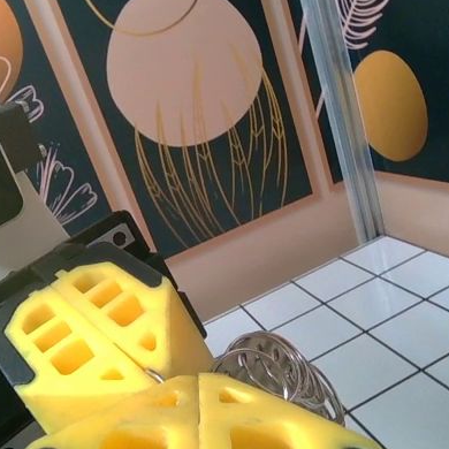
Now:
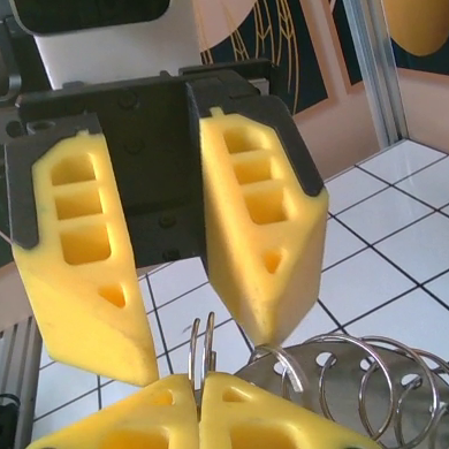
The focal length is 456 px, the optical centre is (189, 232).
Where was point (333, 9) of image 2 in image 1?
[318, 116]
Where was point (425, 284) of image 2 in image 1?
[426, 369]
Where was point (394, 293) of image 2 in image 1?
[395, 377]
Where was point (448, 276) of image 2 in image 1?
[447, 361]
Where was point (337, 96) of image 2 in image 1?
[321, 192]
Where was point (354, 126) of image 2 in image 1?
[335, 221]
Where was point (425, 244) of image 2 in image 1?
[419, 331]
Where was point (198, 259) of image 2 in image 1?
hidden
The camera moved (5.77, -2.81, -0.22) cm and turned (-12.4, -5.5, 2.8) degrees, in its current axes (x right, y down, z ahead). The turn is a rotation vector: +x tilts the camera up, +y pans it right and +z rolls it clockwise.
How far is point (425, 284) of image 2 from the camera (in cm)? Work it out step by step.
Same point in image 1: (426, 369)
Lens distortion: small
With the camera's turn undone = (426, 369) rotated by (12.4, 5.5, -2.8) degrees = (478, 258)
Disparity in x = 478 - 425 = 53 px
Pixels from centre = 478 - 189 = 289 px
Depth = (focal length * move right - pixels from centre * move ahead) / disparity = (456 * 5.77 - 289 * (-0.22)) / 53 = (2631.12 - (-63.58)) / 53 = 2694.7 / 53 = 50.8 cm
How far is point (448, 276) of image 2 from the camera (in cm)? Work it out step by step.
Same point in image 1: (447, 361)
Lens distortion: small
With the camera's turn undone = (447, 361) rotated by (12.4, 5.5, -2.8) degrees = (502, 250)
Disparity in x = 502 - 448 = 54 px
Pixels from centre = 502 - 189 = 313 px
Depth = (focal length * move right - pixels from centre * move ahead) / disparity = (456 * 5.77 - 313 * (-0.22)) / 54 = (2631.12 - (-68.86)) / 54 = 2699.98 / 54 = 50.0 cm
